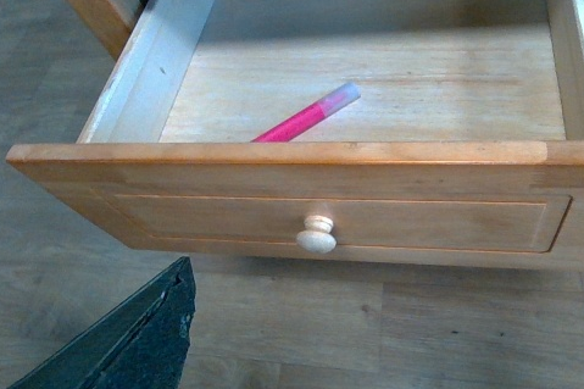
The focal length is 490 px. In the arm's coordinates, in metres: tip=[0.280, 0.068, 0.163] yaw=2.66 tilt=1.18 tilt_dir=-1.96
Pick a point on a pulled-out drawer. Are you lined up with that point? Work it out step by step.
Pulled-out drawer: pixel (343, 156)
Where the gripper would land if it went straight down: below the image
Offset right in the image ≈ -0.029 m
Offset up in the image ≈ 0.108 m
Image right, in the arm's axes = (cos(yaw), sin(yaw)) = (cos(2.66), sin(2.66)) = (-0.886, 0.463)
Image up, in the arm's axes = (-sin(yaw), cos(yaw)) = (-0.463, -0.886)
Move = offset right × image right + offset up × image up = -0.029 × (-0.886, 0.463) + 0.108 × (-0.463, -0.886) = (-0.024, -0.109) m
Goal = tip + move = (0.280, 0.068) + (-0.024, -0.109) = (0.256, -0.041) m
Distance to move = √((-0.024)² + (-0.109)²) = 0.112 m
Lined up (within 0.02 m)? 0.112 ≥ 0.02, so no
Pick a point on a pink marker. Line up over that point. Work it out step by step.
Pink marker: pixel (306, 116)
Where the gripper would land if it went straight down: below the image
Offset right in the image ≈ -0.079 m
Offset up in the image ≈ 0.223 m
Image right, in the arm's axes = (cos(yaw), sin(yaw)) = (cos(2.66), sin(2.66)) = (-0.886, 0.463)
Image up, in the arm's axes = (-sin(yaw), cos(yaw)) = (-0.463, -0.886)
Move = offset right × image right + offset up × image up = -0.079 × (-0.886, 0.463) + 0.223 × (-0.463, -0.886) = (-0.033, -0.234) m
Goal = tip + move = (0.280, 0.068) + (-0.033, -0.234) = (0.247, -0.166) m
Distance to move = √((-0.033)² + (-0.234)²) = 0.236 m
Lined up before moving (within 0.02 m)? 0.236 ≥ 0.02, so no
